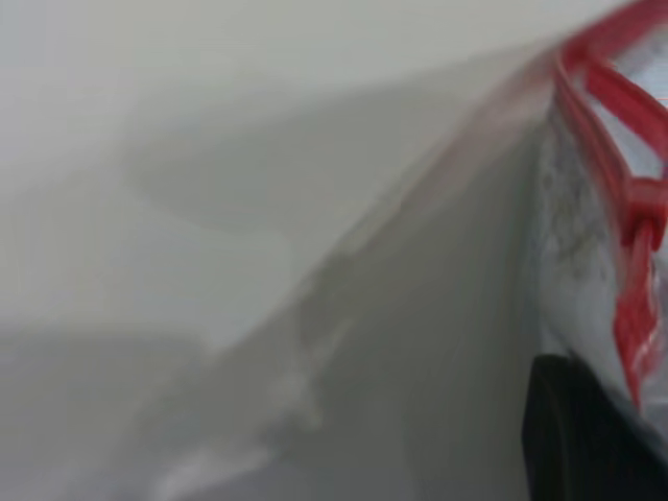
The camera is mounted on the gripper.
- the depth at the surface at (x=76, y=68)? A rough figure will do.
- The surface at (x=76, y=68) lies at roughly 135 mm from the camera.
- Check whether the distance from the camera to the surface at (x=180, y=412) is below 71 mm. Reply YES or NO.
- NO.
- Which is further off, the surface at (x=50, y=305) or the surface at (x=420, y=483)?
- Between the surface at (x=50, y=305) and the surface at (x=420, y=483), the more distant from the lens is the surface at (x=420, y=483).
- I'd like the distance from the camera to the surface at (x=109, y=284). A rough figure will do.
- Seen from the camera, the surface at (x=109, y=284) lies at a depth of 130 mm.
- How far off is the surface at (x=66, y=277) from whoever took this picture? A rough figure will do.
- The distance between the lens and the surface at (x=66, y=277) is 126 mm.
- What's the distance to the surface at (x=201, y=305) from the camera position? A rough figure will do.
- The estimated depth of the surface at (x=201, y=305) from the camera is 139 mm.
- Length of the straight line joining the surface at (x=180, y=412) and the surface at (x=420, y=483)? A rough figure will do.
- Between the surface at (x=180, y=412) and the surface at (x=420, y=483), the distance is 65 mm.
